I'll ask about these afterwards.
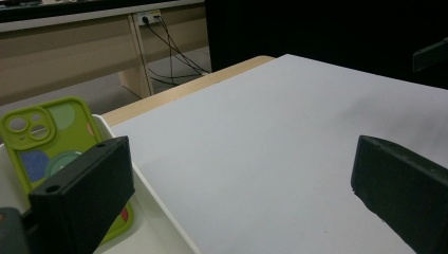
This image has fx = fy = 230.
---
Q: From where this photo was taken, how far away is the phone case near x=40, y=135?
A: Seen from the camera, the phone case near x=40, y=135 lies at a depth of 8.7 inches.
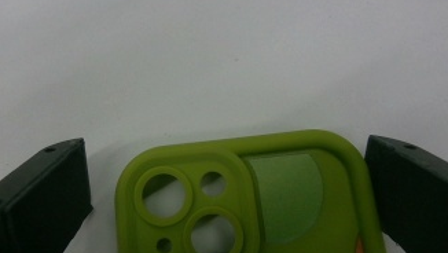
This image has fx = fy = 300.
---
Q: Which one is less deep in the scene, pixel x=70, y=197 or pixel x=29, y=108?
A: Of pixel x=70, y=197 and pixel x=29, y=108, the one in front from the camera's view is pixel x=70, y=197.
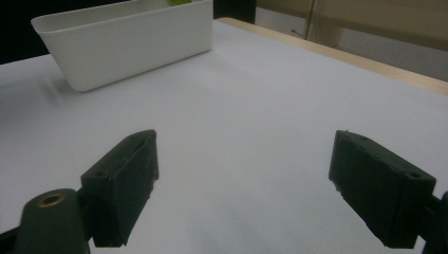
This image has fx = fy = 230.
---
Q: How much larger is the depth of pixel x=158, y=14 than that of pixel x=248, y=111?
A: The depth gap between pixel x=248, y=111 and the farther pixel x=158, y=14 is 1.9 inches.
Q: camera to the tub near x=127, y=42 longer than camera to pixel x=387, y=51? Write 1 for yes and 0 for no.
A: 0
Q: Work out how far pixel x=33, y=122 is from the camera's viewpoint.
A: Along the camera's viewing axis, pixel x=33, y=122 is 11.9 inches out.
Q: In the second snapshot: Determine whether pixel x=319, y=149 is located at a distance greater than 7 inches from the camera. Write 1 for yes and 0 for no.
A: 0
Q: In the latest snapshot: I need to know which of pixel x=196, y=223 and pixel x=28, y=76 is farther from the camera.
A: Between pixel x=196, y=223 and pixel x=28, y=76, the object deeper in the scene is pixel x=28, y=76.
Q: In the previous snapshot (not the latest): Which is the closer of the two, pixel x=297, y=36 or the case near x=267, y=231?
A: Of pixel x=297, y=36 and the case near x=267, y=231, the one in front from the camera's view is the case near x=267, y=231.
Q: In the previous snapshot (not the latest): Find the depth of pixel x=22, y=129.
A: In camera coordinates, pixel x=22, y=129 has a depth of 3.9 inches.
